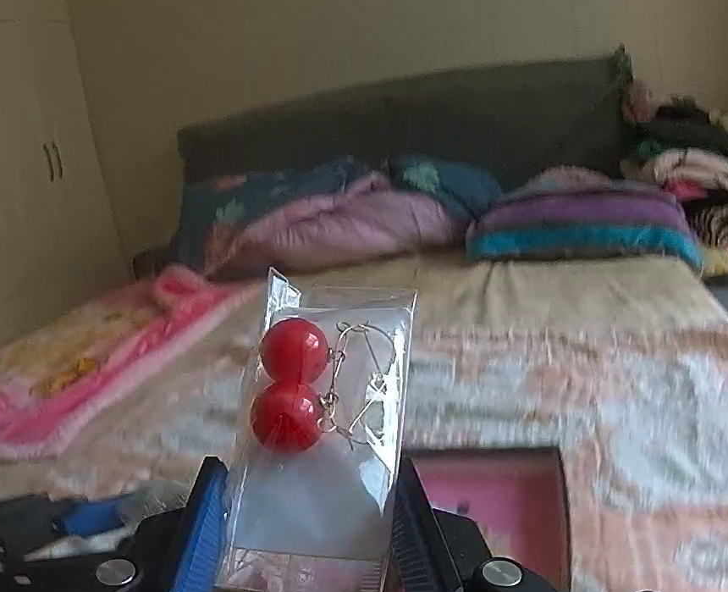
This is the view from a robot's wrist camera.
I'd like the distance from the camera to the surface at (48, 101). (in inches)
Around 97.5 inches
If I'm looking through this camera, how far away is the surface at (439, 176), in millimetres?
Around 1489 millimetres
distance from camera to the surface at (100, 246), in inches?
Around 111.6 inches
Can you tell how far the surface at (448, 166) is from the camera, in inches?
Around 59.4 inches
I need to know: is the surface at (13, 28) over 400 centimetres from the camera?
No
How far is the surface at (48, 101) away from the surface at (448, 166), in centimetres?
Around 240.0 centimetres
